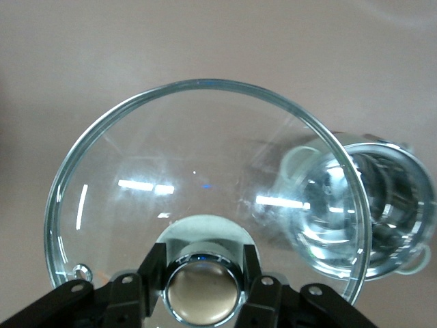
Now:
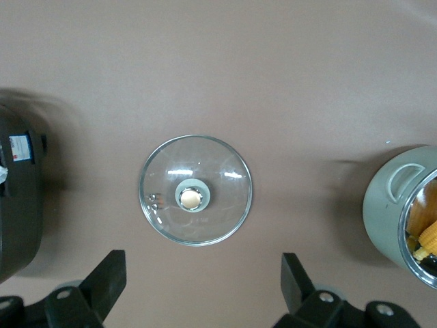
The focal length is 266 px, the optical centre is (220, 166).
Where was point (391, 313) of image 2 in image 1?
on the gripper
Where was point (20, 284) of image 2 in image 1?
out of view
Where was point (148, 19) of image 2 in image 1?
out of view
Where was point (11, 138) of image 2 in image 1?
out of view
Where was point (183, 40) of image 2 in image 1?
out of view
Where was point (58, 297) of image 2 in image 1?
on the gripper
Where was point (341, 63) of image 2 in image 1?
[265, 38]
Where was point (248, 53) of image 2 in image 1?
[170, 18]
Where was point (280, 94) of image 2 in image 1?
[201, 65]
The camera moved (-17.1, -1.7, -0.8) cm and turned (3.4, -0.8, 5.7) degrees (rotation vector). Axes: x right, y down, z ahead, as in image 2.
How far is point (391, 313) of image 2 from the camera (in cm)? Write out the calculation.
In image 1: it moves with the camera, so can't triangulate
Estimated depth ≈ 9.4 cm
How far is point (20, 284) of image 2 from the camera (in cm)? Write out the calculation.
In image 1: out of view, so can't triangulate
Estimated depth ≈ 61.2 cm
